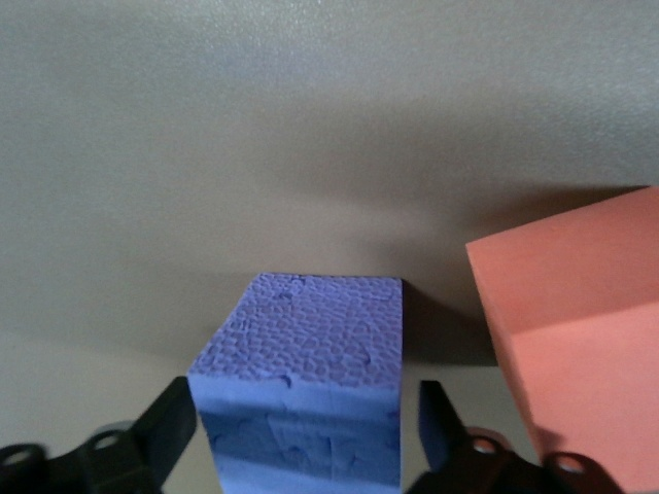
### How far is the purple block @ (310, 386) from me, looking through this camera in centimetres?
10.7 cm.

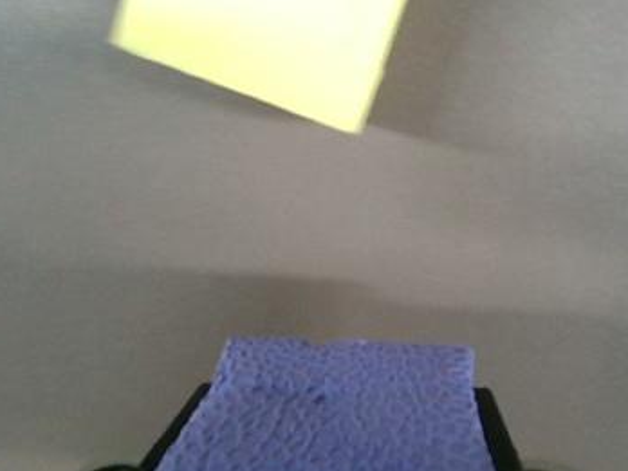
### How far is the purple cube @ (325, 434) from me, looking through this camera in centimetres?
12.9 cm.

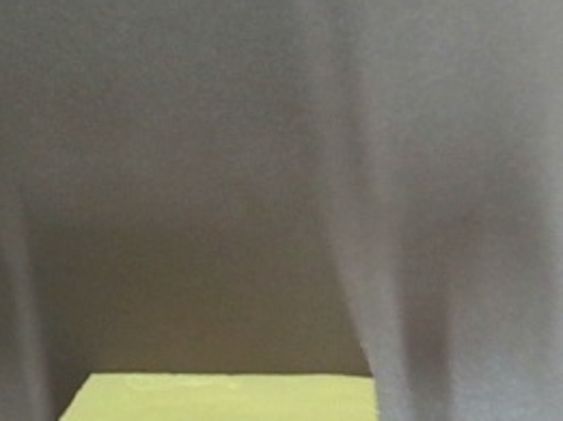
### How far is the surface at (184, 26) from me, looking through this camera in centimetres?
16.9 cm.

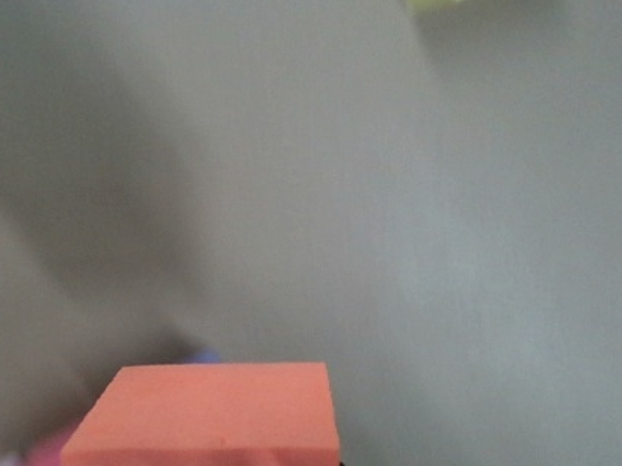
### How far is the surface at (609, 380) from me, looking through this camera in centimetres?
34.3 cm.

